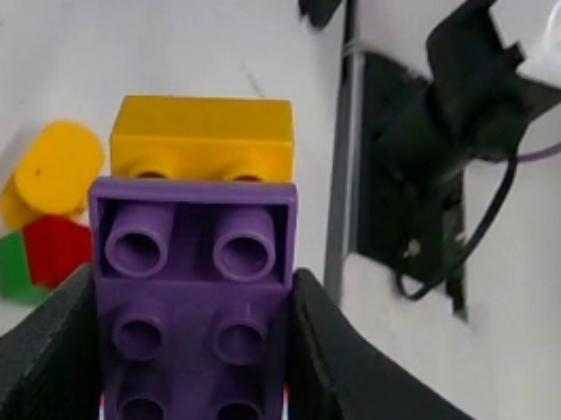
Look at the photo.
What distance is the purple brick at pixel 193,346 from the camera at? Report lengths in m. Answer: 0.134 meters.
the depth at the point at 168,276? Report lengths in m. Answer: Close to 0.130 meters.
distance from the purple brick at pixel 193,346 to the yellow brick at pixel 204,136? Report lengths in m. Answer: Somewhere around 0.035 meters.
Tell me the distance from the viewpoint to the yellow brick at pixel 204,136. Report lengths in m. Answer: Its depth is about 0.139 meters.
Which is closer to where the photo was taken from, the point at 303,187 or the point at 545,261? Answer: The point at 303,187.
I'd like the distance from the camera to the point at 161,317. Report lengths in m. Answer: About 0.129 meters.
depth from camera for the point at 176,389
Report lengths in m. Answer: About 0.137 meters from the camera.
